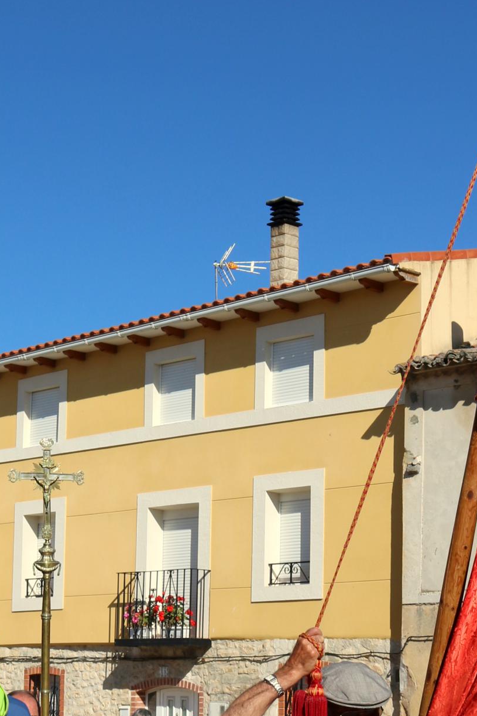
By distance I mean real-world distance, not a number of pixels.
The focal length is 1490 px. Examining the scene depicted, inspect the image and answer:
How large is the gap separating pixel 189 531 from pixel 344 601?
3.94 m

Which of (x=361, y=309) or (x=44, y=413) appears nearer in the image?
(x=361, y=309)

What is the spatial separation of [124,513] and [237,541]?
283 cm

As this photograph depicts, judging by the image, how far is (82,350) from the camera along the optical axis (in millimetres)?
27797

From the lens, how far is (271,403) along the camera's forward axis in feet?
81.9

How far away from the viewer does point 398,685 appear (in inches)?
862

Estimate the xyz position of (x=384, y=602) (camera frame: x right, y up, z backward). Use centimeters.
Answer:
(222, -371, -2241)

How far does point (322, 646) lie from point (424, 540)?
1777 centimetres

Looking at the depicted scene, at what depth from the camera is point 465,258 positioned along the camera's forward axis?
24.0 meters

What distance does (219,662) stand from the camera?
24.5m

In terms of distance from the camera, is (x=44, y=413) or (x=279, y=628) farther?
(x=44, y=413)

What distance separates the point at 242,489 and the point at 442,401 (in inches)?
165

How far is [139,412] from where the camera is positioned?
26.9 metres

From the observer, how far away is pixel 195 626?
2488cm

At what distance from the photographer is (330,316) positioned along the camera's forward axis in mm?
24298

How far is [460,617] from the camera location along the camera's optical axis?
15.6 ft

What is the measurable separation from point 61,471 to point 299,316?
595cm

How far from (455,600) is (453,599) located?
2 centimetres

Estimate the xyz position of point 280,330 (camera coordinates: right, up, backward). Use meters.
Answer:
(0.70, 0.44, -25.06)

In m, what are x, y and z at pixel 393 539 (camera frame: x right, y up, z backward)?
(2.36, -2.76, -22.42)
